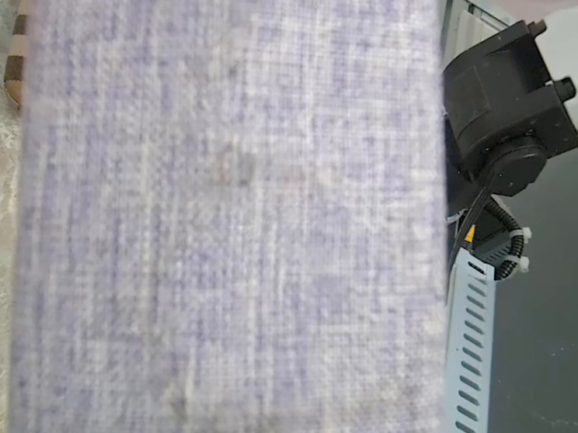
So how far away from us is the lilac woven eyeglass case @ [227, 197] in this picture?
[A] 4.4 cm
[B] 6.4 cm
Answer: B
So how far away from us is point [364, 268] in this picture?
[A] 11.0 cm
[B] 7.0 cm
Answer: B
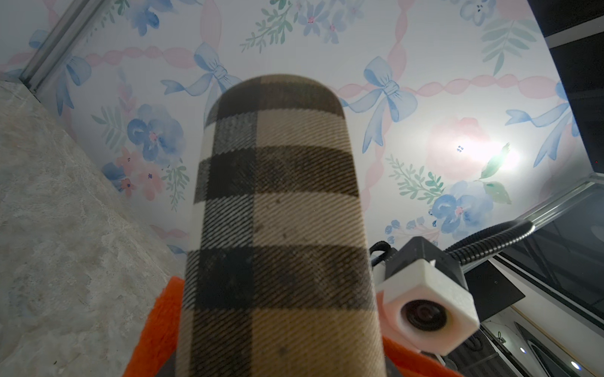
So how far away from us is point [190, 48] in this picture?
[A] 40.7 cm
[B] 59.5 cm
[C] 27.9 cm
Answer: B
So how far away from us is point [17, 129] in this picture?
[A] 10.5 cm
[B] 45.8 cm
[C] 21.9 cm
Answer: B
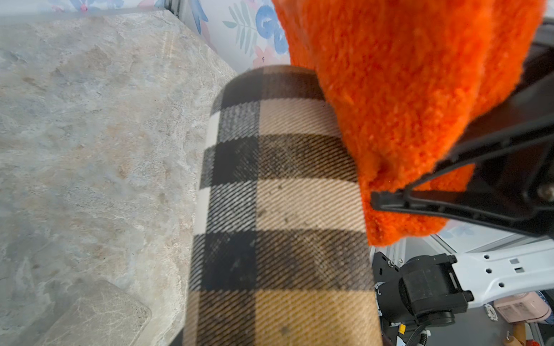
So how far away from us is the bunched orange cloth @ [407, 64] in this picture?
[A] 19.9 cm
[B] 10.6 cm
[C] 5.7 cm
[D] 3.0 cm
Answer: C
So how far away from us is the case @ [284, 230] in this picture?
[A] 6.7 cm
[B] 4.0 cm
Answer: A
